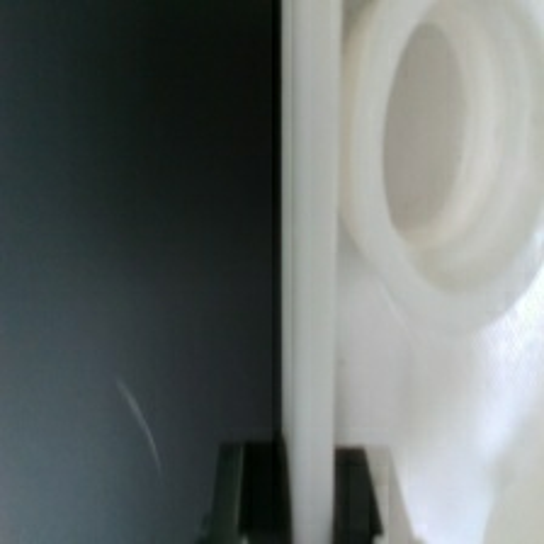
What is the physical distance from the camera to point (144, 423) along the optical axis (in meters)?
0.13

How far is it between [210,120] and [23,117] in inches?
2.20

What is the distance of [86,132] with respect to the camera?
0.12 meters

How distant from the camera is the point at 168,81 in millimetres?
122

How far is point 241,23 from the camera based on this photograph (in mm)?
123

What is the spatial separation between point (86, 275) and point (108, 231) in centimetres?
1.1

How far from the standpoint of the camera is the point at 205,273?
0.425 feet

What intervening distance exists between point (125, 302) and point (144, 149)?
2.9 centimetres

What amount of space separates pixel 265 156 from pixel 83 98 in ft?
0.19

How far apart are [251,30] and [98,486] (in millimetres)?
101

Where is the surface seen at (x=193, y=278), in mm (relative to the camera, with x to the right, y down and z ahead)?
(-28, 2, 129)

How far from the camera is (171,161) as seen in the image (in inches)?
4.89

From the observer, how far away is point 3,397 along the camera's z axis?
4.91 inches

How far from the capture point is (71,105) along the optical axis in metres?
0.12

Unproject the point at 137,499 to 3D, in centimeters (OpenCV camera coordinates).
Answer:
(-4.9, 4.6, 13.5)

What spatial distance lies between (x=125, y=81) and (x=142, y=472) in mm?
74

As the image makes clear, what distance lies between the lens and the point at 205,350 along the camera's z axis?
0.13 metres

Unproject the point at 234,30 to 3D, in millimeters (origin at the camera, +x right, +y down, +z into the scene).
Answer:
(-13, -43, 123)
